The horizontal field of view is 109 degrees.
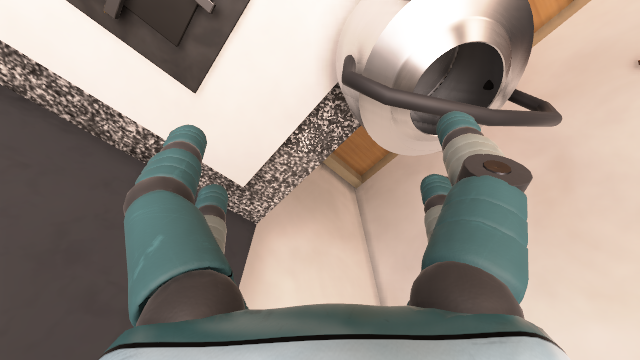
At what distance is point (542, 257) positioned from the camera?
0.666m

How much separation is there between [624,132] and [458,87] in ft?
2.368

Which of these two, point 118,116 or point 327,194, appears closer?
point 118,116

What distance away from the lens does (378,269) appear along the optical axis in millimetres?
1080

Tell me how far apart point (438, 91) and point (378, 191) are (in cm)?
100.2

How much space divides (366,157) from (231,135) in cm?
120.0

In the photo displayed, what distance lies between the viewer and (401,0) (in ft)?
0.786

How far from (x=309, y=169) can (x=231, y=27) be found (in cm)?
30.3

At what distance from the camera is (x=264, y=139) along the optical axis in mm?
480

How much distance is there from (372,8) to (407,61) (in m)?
0.089

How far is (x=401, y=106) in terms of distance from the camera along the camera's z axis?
0.215m

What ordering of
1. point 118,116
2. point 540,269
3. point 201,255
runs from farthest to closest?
point 540,269 > point 118,116 > point 201,255

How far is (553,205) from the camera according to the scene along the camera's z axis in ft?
2.342

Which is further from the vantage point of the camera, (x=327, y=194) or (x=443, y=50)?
(x=327, y=194)

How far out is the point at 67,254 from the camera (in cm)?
34.3

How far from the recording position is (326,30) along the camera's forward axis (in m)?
0.372

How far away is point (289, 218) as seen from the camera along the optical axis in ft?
2.988

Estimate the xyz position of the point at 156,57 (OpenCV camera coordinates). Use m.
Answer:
(-0.274, -0.206, 0.386)

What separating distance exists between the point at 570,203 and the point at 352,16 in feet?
2.763

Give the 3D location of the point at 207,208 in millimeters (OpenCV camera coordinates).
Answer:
(-58, 15, 118)

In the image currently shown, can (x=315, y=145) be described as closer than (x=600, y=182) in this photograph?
Yes

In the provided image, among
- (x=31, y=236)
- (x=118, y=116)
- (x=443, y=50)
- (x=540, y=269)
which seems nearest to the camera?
(x=443, y=50)

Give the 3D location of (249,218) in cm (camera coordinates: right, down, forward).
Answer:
(-19.4, 10.6, 63.1)
